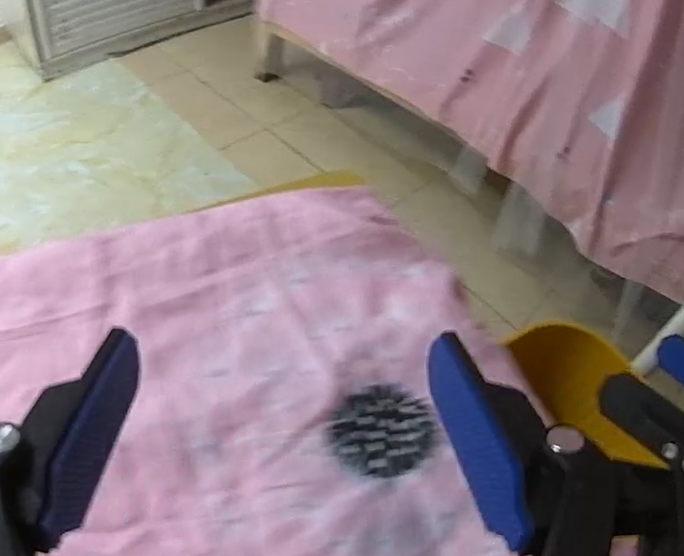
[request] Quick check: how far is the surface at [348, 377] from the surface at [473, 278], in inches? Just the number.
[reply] 43.8
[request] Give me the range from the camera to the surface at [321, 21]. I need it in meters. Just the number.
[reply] 1.391
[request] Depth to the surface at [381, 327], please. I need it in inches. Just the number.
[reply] 10.4
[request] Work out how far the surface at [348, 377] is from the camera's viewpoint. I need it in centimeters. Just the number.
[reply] 24.5
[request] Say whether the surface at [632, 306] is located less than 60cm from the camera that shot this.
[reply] No.
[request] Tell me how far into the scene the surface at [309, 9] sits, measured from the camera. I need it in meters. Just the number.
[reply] 1.396
